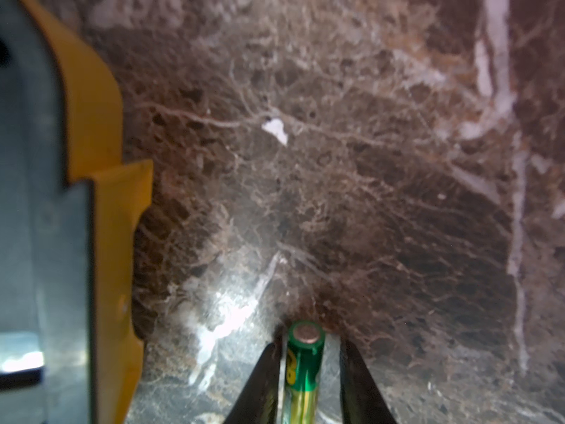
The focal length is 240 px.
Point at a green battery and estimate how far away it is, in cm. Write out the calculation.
Position in the image: (304, 337)
Endpoints: (285, 371), (318, 374)
Span in the image = sqrt((318 - 285)^2 + (374 - 371)^2) = 33 px
True span: about 1.3 cm
Distance from the camera = focal length * true span / span in the image = 240 * 1.3 / 33 = 9.5 cm
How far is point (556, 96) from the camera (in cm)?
7.3
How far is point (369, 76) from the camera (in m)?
0.074
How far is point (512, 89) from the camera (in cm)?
7.3
